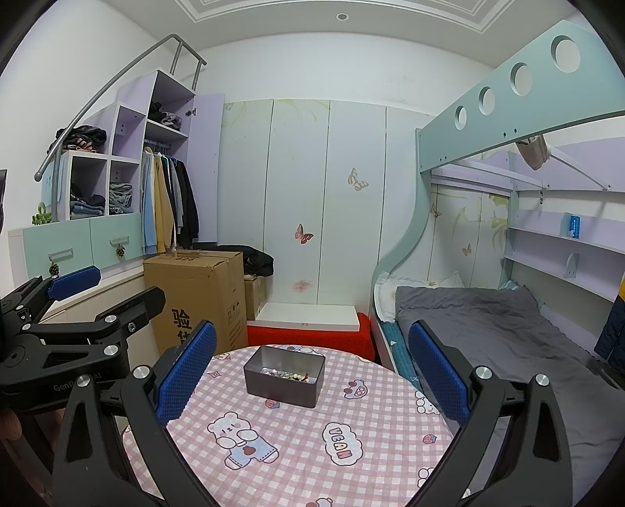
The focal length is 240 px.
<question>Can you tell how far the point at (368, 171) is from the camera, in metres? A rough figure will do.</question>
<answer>1.51 m.</answer>
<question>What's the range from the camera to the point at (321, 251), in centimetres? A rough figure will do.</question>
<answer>164 cm.</answer>
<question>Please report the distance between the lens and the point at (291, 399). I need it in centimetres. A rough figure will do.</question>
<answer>39 cm.</answer>
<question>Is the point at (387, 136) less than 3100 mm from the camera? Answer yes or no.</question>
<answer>Yes.</answer>
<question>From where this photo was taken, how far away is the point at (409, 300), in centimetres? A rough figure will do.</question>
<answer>132 cm.</answer>
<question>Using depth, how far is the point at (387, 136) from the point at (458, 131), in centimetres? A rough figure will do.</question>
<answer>65 cm.</answer>
